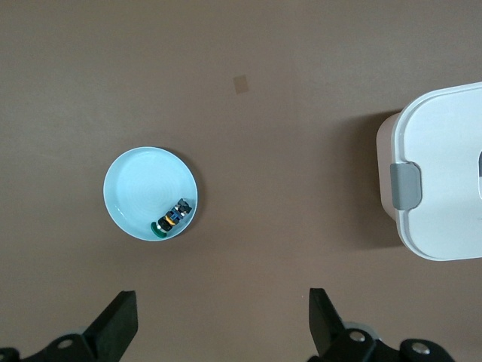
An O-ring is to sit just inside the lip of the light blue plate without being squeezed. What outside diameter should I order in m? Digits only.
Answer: 0.174
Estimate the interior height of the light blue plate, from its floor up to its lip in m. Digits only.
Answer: 0.014
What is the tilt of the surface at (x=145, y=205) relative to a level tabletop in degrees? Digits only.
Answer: 1
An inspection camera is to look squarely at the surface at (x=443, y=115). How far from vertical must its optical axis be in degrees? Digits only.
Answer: 4
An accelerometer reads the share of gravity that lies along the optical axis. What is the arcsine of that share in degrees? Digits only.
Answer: 80
